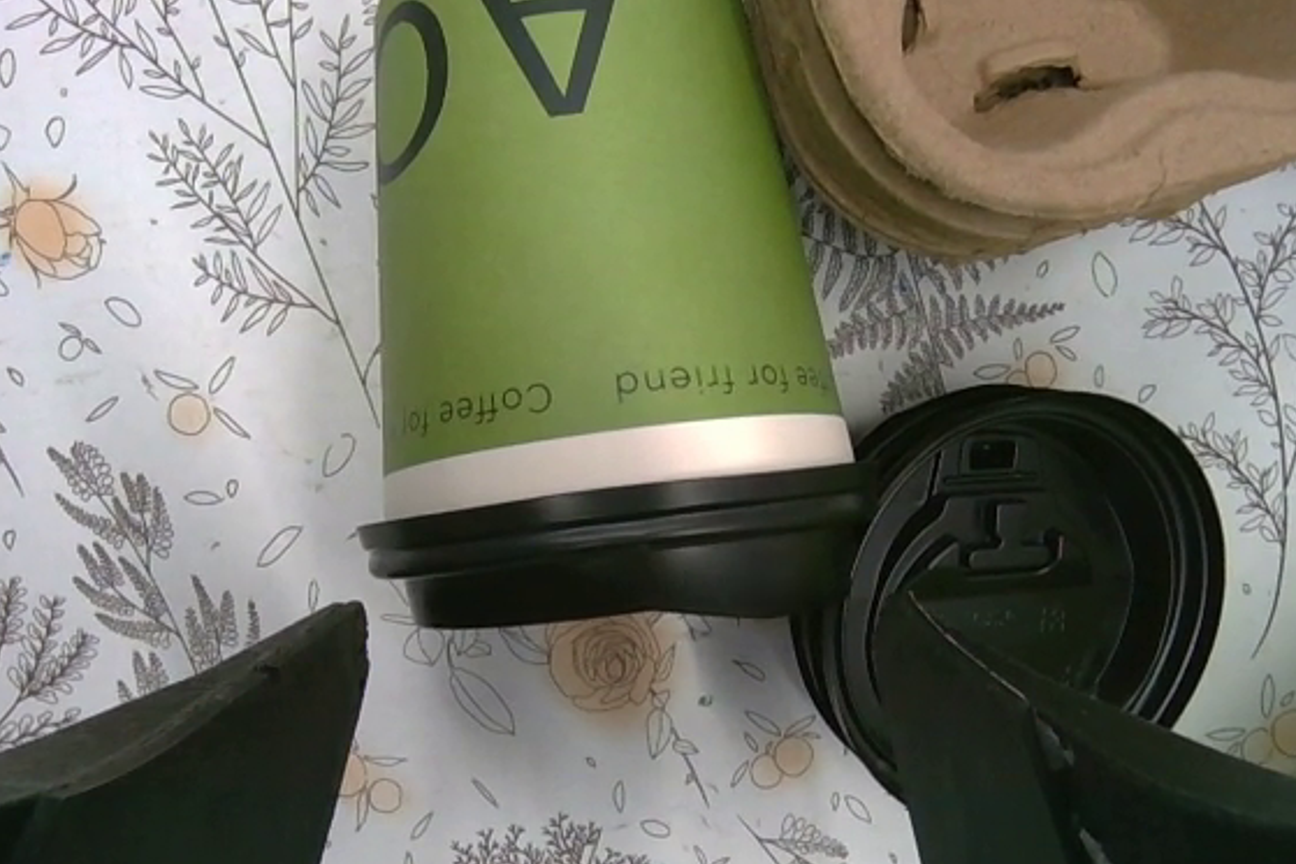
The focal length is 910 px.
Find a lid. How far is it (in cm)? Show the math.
Pixel: (1053, 520)
Opposite edges: (794, 626), (1217, 520)
Size in the image = sqrt((1217 - 794)**2 + (626 - 520)**2) = 436 px
Real size ~ 9.2 cm
Distance from the camera = focal length * real size / size in the image = 910 * 9.2 / 436 = 19.2 cm
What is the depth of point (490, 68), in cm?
13.3
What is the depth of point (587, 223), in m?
0.129
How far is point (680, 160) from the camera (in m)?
0.133
